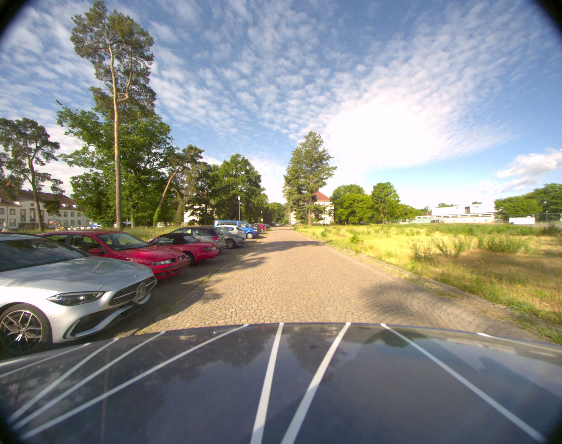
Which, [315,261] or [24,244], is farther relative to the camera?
[315,261]

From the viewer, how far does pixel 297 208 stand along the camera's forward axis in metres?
61.9

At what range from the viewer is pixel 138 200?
4051 cm

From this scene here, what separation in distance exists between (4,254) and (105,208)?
77.9 m

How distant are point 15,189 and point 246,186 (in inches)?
1892

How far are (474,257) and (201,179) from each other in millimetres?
57840

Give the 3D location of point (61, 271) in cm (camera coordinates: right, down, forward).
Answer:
(-370, 80, 331)

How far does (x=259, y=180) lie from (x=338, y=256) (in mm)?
64202

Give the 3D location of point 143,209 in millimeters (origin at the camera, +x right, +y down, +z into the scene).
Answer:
(-32612, -3333, 46399)

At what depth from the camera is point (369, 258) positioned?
8.75 m

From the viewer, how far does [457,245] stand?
9.53 metres

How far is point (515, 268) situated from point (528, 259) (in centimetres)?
188

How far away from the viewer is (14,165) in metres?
35.9

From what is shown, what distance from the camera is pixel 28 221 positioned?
2966 inches

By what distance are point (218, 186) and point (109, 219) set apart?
110 ft

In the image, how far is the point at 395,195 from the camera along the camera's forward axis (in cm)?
4786

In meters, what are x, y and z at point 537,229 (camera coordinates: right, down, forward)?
(17.09, 0.34, 13.22)

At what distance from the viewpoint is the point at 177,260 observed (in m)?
5.62

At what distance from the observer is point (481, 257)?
26.3 ft

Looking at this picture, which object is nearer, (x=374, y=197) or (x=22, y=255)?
(x=22, y=255)

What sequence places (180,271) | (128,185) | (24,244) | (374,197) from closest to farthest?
(24,244) < (180,271) < (128,185) < (374,197)

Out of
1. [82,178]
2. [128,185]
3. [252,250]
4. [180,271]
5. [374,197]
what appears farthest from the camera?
[82,178]

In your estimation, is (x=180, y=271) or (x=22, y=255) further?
(x=180, y=271)
